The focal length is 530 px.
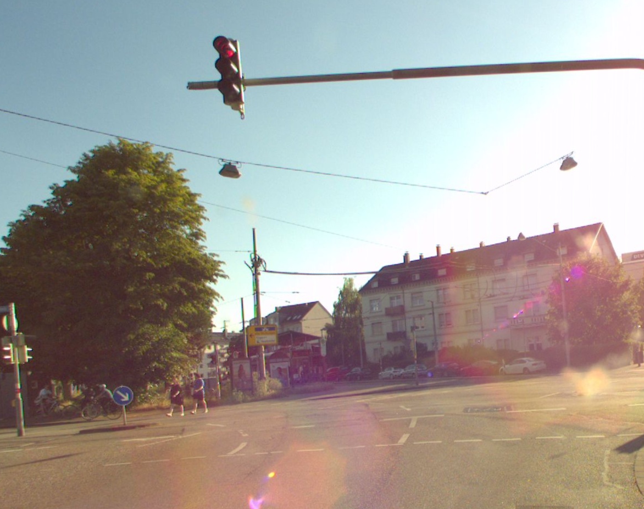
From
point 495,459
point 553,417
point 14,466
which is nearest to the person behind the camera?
point 495,459

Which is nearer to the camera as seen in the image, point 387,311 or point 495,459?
point 495,459

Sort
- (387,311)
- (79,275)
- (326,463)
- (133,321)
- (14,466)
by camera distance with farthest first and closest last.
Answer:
(387,311), (133,321), (79,275), (14,466), (326,463)

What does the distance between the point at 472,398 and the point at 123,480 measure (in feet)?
35.9

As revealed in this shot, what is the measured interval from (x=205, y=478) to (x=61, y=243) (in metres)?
31.5

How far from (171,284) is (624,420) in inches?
1096

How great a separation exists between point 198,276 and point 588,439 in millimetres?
30283

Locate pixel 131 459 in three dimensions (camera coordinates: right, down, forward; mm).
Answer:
(-3441, 3816, 10646)

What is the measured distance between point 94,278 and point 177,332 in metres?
5.26

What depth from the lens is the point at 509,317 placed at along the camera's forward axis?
215ft

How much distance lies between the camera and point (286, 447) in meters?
9.99

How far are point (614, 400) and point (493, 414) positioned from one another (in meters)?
3.74

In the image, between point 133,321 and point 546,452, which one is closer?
point 546,452

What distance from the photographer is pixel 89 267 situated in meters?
33.7

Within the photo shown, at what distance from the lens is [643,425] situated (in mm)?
8379

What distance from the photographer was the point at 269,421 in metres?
15.1

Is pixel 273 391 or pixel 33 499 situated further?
pixel 273 391

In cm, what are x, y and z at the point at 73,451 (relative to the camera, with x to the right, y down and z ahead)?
(-544, 448, 1332)

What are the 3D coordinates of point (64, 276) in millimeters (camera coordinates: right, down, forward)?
(-12558, 1447, 31843)

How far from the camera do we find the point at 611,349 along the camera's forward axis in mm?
38099

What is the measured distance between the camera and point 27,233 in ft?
109

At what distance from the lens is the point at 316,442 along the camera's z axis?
33.0ft

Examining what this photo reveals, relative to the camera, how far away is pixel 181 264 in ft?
119
